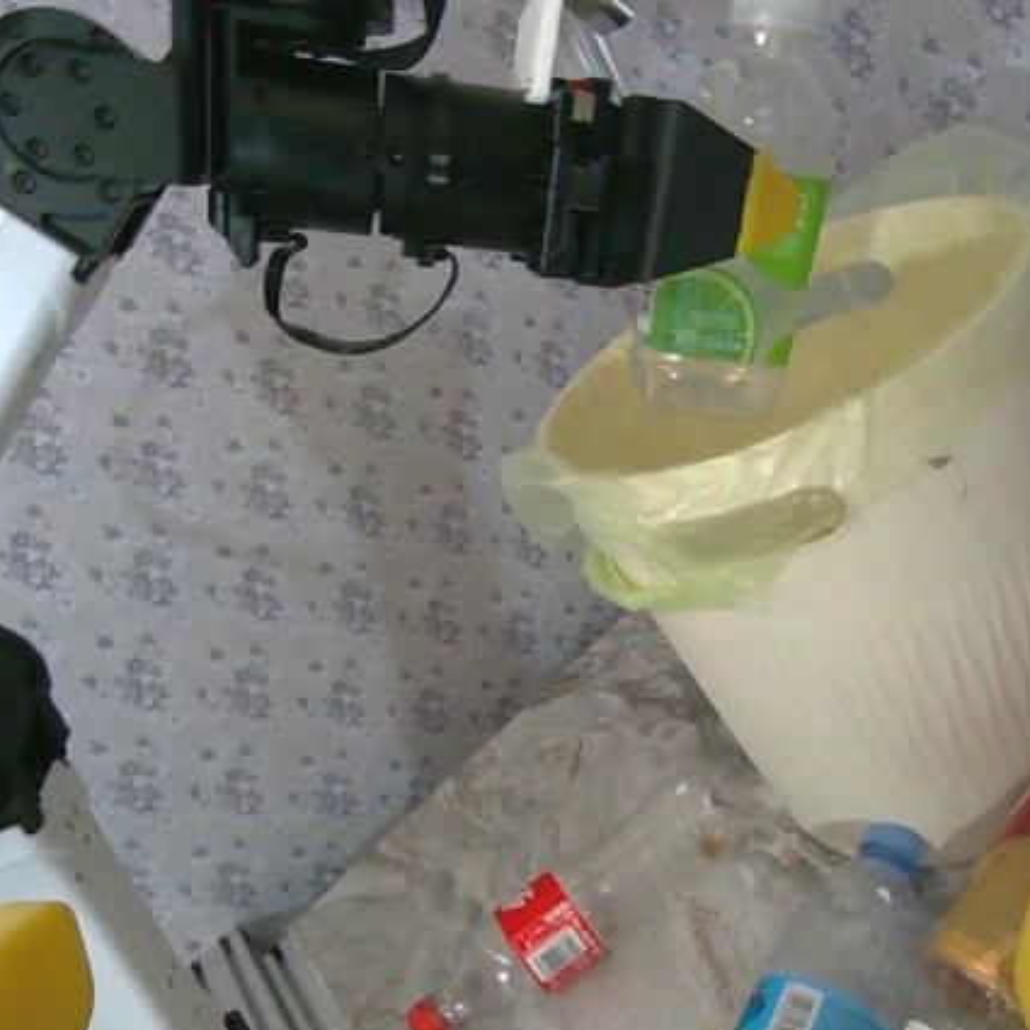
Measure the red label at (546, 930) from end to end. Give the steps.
Physical size ~ 6.0 cm
Endpoints: (520, 894), (579, 973)
Apparent size = sqrt((579 - 520)**2 + (973 - 894)**2) = 99 px
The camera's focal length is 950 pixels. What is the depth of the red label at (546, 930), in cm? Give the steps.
Distance = focal length * physical size / apparent size = 950 * 6.0 / 99 = 57.6 cm
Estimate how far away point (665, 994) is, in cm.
56.0
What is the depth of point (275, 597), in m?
0.808
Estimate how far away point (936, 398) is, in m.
0.372
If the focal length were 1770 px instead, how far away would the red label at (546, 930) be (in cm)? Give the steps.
Distance = focal length * physical size / apparent size = 1770 * 6.0 / 99 = 107.3 cm
